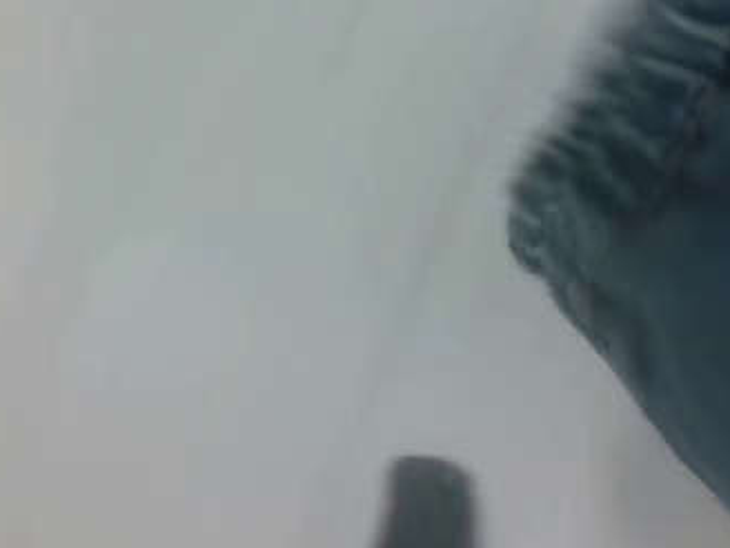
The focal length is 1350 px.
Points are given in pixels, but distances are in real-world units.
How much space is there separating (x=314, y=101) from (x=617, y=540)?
16.6cm

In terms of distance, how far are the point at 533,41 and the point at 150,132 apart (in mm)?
183

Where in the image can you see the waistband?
[662, 87]

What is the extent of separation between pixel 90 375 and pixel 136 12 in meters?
0.14

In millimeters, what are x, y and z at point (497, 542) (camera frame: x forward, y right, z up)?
(320, 30, -62)

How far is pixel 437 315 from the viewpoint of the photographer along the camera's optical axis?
1.137ft

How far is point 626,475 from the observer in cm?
29.6

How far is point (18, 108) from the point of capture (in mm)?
568

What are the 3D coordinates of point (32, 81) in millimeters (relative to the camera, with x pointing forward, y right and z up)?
(563, -140, 81)

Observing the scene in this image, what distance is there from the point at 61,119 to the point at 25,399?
112mm

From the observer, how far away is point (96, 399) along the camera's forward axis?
1.543 feet

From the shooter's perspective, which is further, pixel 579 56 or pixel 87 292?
pixel 87 292

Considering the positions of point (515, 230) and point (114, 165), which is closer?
point (515, 230)

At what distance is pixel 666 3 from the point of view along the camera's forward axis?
0.31 meters

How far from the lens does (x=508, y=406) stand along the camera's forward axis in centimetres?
32.4

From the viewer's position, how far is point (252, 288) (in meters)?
0.41

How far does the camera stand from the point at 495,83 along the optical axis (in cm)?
34.5
